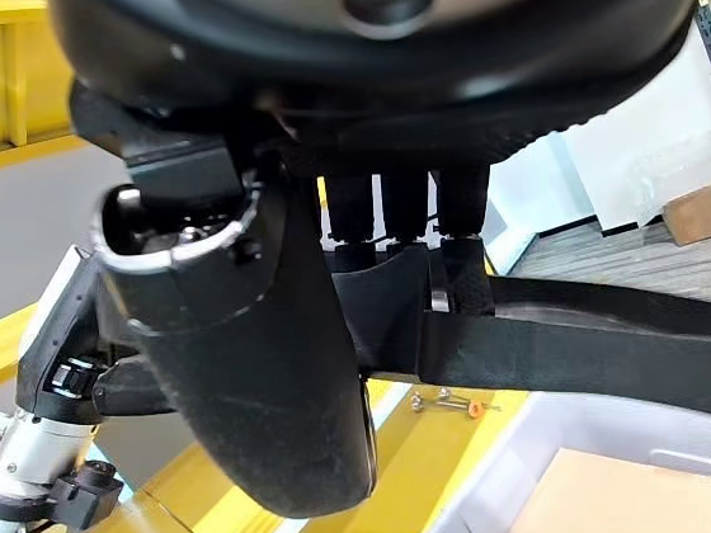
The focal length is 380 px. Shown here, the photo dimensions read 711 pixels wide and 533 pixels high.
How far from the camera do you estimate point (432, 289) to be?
0.125 meters

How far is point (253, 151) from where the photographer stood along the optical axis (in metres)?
0.067

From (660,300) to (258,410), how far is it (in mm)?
146

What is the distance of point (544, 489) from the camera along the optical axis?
1.804ft

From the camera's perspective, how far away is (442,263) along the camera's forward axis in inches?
5.24

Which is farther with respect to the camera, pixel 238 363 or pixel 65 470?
pixel 65 470

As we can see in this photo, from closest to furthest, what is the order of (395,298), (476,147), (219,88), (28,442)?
(219,88) < (476,147) < (395,298) < (28,442)

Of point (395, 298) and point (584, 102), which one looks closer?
point (584, 102)

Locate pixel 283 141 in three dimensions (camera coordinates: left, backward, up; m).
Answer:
(0.013, -0.069, 0.023)

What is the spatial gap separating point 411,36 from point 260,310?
0.160 ft

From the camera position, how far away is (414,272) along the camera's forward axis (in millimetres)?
118

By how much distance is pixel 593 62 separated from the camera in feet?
0.171

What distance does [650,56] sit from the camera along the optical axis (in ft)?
0.176

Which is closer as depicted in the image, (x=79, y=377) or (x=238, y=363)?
(x=238, y=363)

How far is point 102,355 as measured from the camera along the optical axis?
10.18 inches

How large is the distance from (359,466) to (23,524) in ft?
0.950

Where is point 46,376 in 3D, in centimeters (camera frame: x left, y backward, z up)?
(19.7, -24.8, -7.0)

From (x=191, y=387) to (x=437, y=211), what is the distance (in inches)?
3.77

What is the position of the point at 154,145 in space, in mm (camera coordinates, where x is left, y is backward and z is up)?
(33, -64, 20)

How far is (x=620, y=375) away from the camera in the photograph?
0.332 feet

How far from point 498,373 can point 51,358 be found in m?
0.272

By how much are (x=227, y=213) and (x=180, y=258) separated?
1.1cm

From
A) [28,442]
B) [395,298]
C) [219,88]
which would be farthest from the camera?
[28,442]
